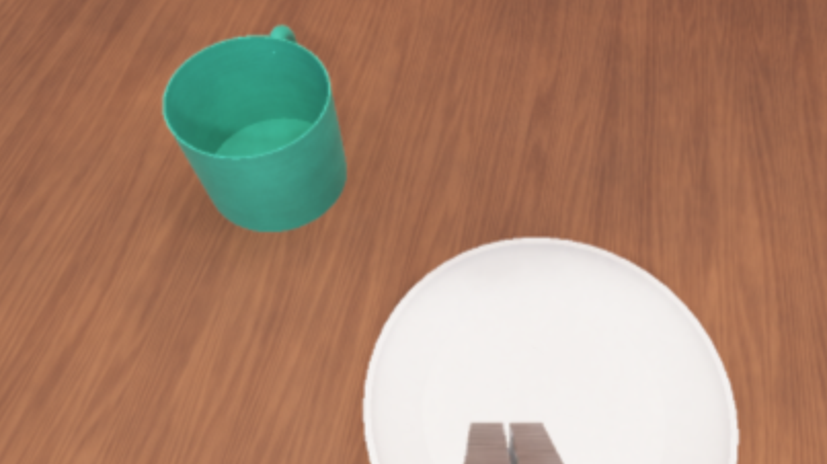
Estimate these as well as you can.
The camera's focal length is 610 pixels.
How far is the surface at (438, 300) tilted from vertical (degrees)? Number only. 51
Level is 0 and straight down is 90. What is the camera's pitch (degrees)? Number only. 59
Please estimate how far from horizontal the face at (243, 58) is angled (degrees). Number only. 90
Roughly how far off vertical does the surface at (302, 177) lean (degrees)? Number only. 0
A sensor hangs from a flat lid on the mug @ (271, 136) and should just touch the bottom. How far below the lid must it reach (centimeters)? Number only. 7.0
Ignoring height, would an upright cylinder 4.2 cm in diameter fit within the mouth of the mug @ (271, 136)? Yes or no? yes
